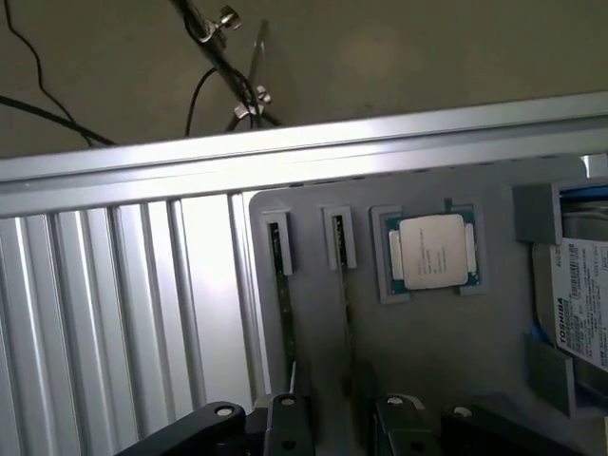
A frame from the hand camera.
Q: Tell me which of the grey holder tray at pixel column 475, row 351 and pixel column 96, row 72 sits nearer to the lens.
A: grey holder tray at pixel column 475, row 351
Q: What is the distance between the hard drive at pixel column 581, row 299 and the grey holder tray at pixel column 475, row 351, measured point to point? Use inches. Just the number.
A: 2.8
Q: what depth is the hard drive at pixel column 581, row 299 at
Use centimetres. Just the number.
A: 18.2
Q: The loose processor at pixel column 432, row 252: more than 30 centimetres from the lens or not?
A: No.
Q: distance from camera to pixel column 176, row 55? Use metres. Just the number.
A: 1.063
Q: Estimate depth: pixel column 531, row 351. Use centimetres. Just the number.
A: 22.4
